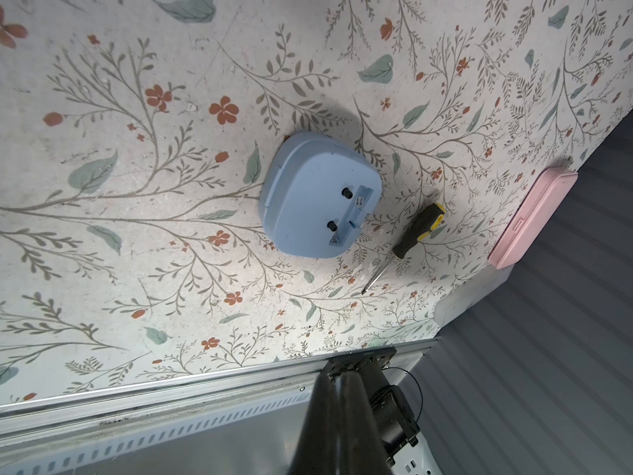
Prompt: is the alarm at pixel 316,201 further away than 0.1 m from cam
(A) No (B) Yes
Response: B

Prompt: Okay, how far behind the point at 318,403 does the point at 211,119 sit?
(A) 0.139 m (B) 0.046 m (C) 0.066 m (D) 0.096 m
Response: D

Prompt: I'd like to know which is nearer the camera: the point at 71,458 or the point at 614,260.
(A) the point at 71,458 (B) the point at 614,260
Response: A

Prompt: Say which is nearer to the lens: the point at 153,24 or the point at 220,181.
(A) the point at 153,24 (B) the point at 220,181
Response: A

